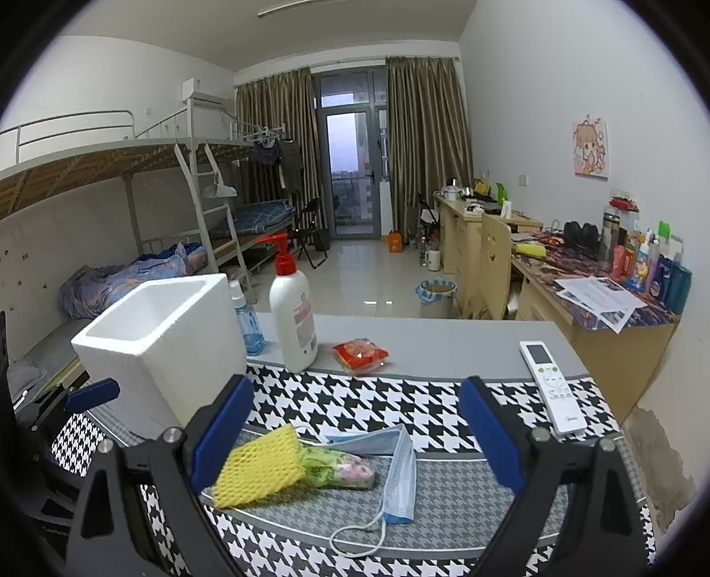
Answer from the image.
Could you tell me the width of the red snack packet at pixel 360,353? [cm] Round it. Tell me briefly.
Around 7 centimetres across.
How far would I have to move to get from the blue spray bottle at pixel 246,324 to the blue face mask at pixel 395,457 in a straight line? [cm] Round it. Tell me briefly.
Roughly 31 centimetres.
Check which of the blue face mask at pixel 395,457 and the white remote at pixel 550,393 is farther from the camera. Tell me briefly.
Looks like the white remote.
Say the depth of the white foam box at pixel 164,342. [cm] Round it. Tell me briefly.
Looks like 21 centimetres.
